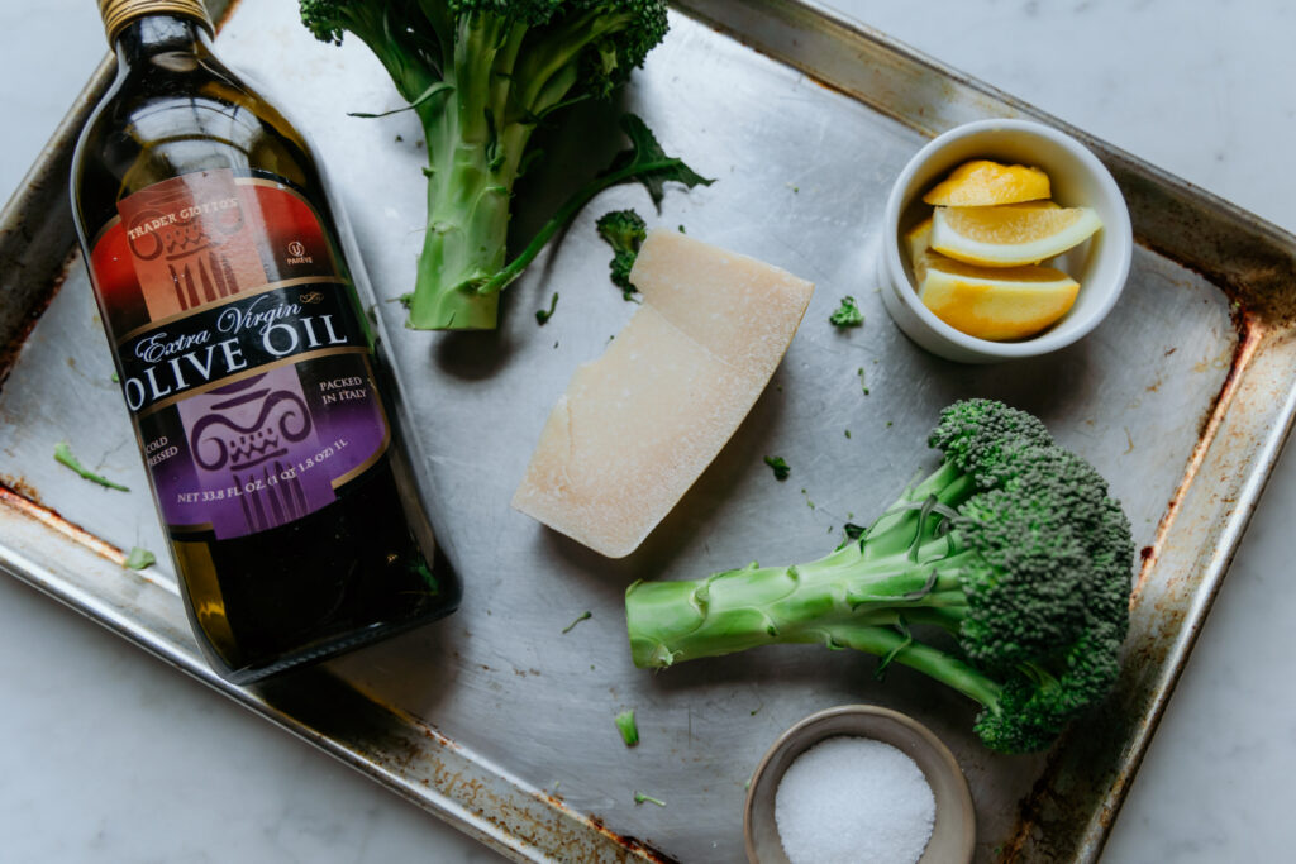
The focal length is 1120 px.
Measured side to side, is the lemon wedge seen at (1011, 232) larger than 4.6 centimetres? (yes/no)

No

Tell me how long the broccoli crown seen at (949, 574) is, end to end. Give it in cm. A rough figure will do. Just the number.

17

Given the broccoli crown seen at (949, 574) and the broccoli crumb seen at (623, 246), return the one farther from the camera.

broccoli crumb

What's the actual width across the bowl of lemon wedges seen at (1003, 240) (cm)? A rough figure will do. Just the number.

9

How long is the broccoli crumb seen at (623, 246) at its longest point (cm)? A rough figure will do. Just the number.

3

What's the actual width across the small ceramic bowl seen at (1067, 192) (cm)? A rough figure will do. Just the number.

9

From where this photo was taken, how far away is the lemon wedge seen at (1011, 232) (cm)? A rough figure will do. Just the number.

40

